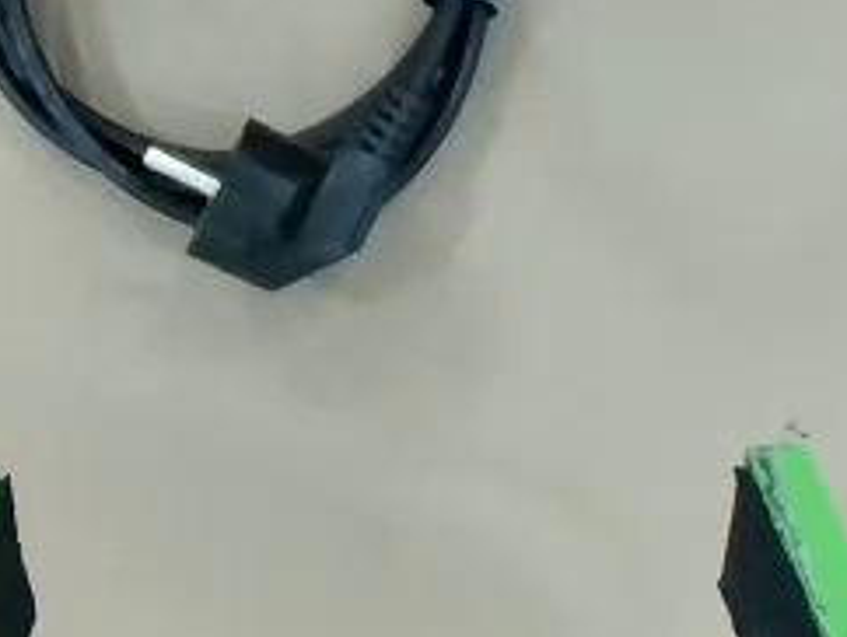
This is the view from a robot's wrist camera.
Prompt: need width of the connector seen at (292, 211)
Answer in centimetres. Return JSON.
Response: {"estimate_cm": 3.9}

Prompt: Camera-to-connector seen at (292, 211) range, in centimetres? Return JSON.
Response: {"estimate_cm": 29.9}

